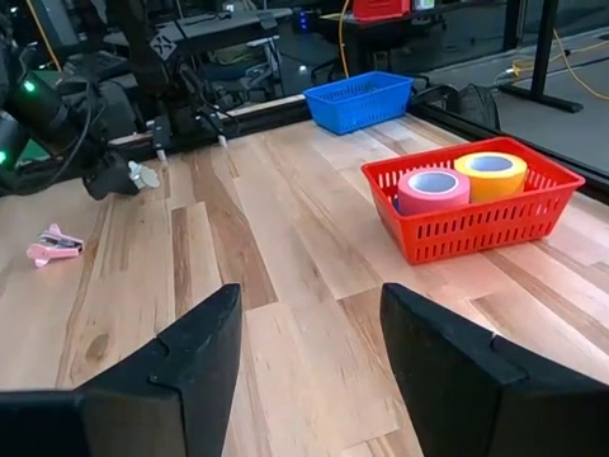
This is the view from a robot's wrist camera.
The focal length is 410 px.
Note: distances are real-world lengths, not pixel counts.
Pixel column 424, row 278 and pixel column 51, row 396 sit about 336 millimeters from each other.
Pixel column 220, row 22 and pixel column 37, row 213 sit about 835 millimeters from each other.
Pixel column 225, row 304 and pixel column 604, row 65 sit about 4546 millimeters from each other.
